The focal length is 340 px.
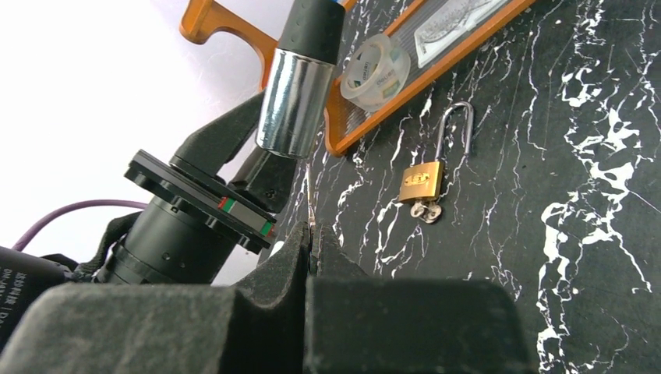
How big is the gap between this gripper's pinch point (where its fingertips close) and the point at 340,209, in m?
0.406

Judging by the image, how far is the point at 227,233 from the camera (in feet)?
0.589

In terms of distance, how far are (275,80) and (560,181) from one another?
279mm

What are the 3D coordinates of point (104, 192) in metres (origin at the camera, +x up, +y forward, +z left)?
(-0.004, 0.625, 0.424)

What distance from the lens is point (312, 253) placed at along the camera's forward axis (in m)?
0.104

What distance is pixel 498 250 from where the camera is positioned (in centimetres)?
31.7

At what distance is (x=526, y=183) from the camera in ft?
1.042

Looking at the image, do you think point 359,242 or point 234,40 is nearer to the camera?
point 359,242

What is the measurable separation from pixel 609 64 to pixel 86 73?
2.519 feet

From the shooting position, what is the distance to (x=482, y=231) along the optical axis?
337mm

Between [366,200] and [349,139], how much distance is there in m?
0.114

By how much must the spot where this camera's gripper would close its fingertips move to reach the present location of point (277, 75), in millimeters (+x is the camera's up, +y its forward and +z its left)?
(61, -22, 12)

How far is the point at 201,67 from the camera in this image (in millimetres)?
716

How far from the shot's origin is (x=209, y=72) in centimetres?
72.5

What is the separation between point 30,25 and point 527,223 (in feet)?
2.628

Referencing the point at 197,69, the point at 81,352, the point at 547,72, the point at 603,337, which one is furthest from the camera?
the point at 197,69

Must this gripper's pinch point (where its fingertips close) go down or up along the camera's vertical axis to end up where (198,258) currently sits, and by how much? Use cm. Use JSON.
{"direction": "down", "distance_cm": 2.0}

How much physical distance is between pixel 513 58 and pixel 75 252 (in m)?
0.748

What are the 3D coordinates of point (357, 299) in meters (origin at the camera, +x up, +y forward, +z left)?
(-0.011, 0.033, -0.003)

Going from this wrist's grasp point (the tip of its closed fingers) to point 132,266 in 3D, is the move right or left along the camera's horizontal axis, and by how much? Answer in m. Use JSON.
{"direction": "left", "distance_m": 0.098}

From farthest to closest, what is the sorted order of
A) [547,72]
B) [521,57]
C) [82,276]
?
[521,57] > [547,72] > [82,276]

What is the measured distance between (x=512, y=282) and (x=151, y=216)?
29.0cm

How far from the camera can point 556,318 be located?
0.262 meters

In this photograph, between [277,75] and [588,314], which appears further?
[588,314]

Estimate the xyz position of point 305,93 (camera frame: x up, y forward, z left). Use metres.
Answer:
(0.037, 0.127, 0.009)

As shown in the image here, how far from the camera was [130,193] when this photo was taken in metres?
0.648

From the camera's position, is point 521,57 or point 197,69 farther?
point 197,69
